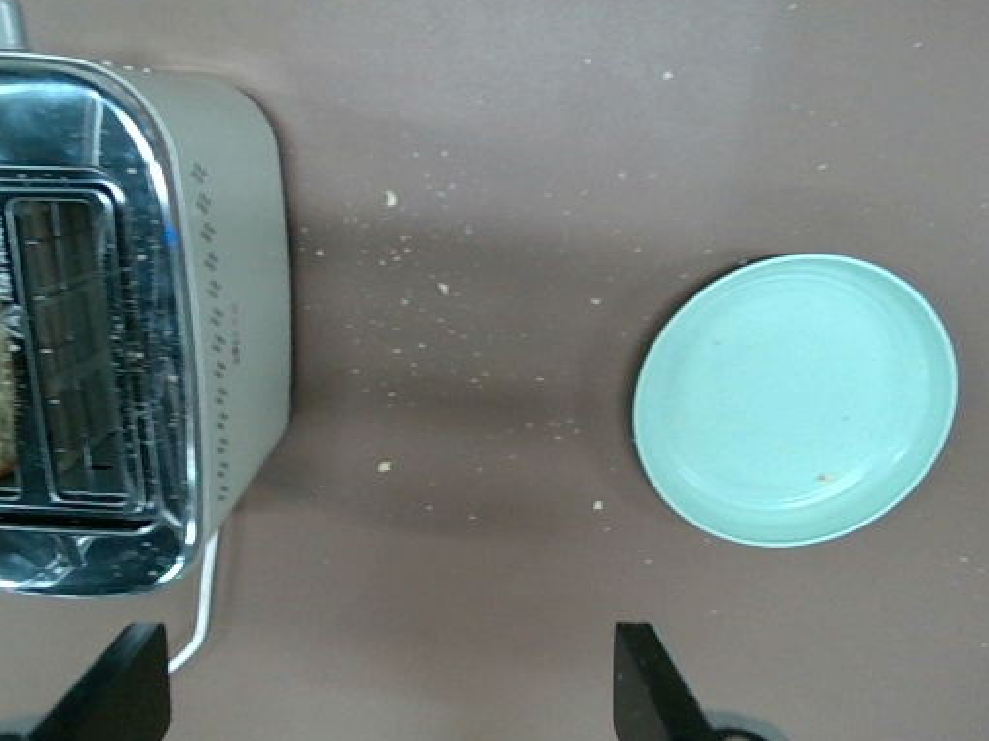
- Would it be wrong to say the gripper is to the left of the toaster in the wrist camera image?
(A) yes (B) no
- A
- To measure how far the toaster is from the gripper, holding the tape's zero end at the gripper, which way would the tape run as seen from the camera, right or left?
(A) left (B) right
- A
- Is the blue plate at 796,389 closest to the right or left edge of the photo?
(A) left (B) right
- B
